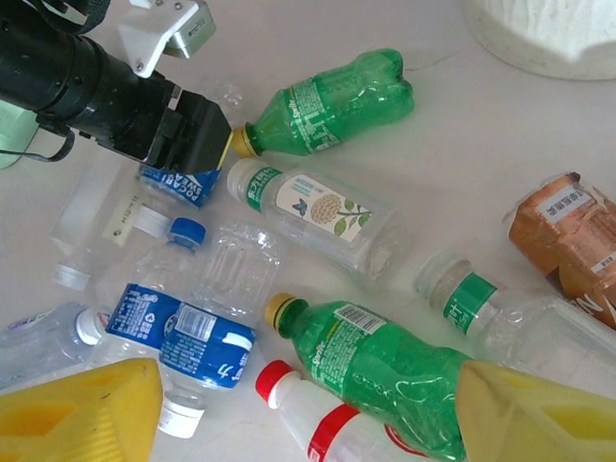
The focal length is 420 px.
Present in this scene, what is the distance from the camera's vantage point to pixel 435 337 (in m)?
0.30

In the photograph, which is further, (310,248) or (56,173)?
(56,173)

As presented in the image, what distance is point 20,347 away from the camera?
365mm

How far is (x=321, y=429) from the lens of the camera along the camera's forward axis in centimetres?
26.0

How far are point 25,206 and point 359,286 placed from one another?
17.33 inches

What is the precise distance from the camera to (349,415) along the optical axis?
0.26m

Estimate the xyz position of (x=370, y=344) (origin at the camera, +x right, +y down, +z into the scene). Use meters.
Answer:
(0.037, 0.068, 0.253)

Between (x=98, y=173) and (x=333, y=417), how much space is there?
0.32 m

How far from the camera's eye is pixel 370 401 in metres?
0.25

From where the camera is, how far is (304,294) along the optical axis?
343mm

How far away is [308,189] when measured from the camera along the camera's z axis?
1.024 ft

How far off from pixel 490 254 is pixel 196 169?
0.23 meters

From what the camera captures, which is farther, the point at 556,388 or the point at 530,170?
the point at 530,170

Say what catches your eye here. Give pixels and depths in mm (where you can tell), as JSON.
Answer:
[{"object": "clear flower-labelled bottle", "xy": [321, 207]}, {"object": "brown carton", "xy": [583, 241], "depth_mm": 235}, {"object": "red-capped bottle", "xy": [332, 445], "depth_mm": 252}, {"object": "clear blue-labelled bottle", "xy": [181, 183]}, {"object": "white bin", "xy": [562, 16], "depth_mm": 275}]

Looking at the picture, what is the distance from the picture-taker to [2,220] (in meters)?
0.52

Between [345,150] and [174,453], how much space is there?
29.1cm

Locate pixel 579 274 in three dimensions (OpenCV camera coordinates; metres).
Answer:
(0.154, 0.025, 0.238)

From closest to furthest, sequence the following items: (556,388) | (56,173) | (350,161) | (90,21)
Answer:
(556,388)
(90,21)
(350,161)
(56,173)
